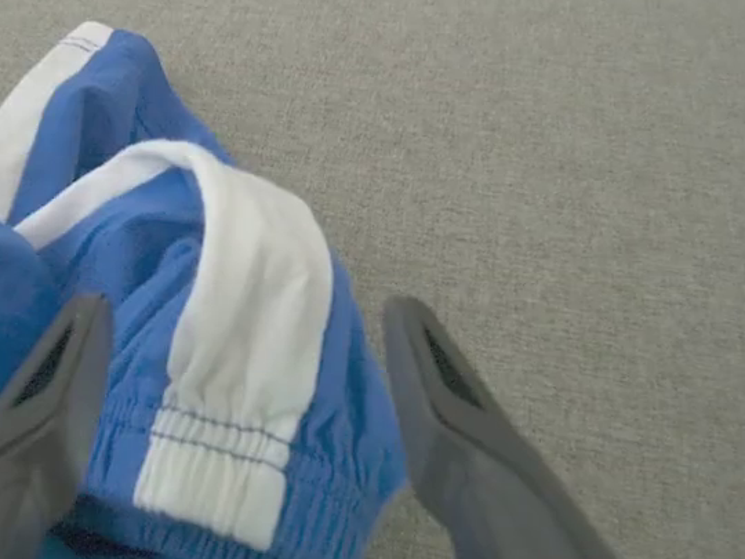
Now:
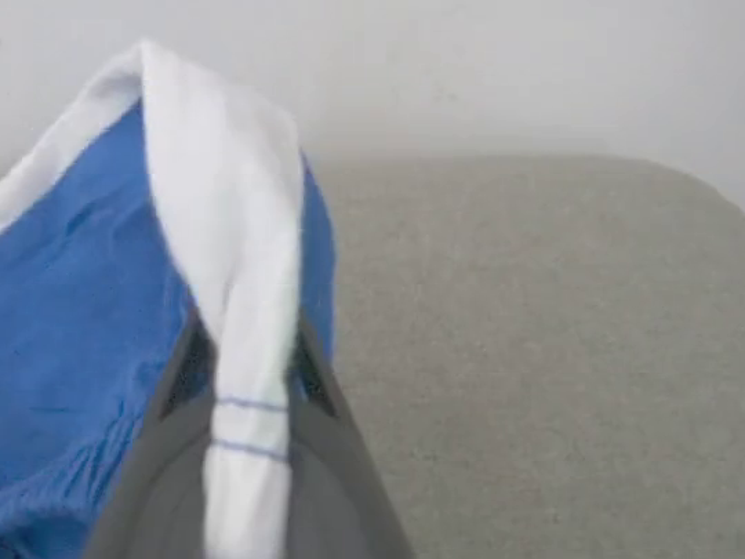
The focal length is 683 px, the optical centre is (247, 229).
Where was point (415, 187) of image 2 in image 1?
out of view
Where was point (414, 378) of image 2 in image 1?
out of view
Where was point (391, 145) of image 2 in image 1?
out of view
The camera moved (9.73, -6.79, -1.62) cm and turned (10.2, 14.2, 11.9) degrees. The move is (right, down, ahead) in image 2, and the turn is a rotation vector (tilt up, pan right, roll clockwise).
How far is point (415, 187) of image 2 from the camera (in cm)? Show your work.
Same point in image 1: out of view, so can't triangulate
Depth ≈ 41.1 cm
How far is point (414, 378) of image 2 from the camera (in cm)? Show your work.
Same point in image 1: out of view, so can't triangulate
Depth ≈ 29.8 cm
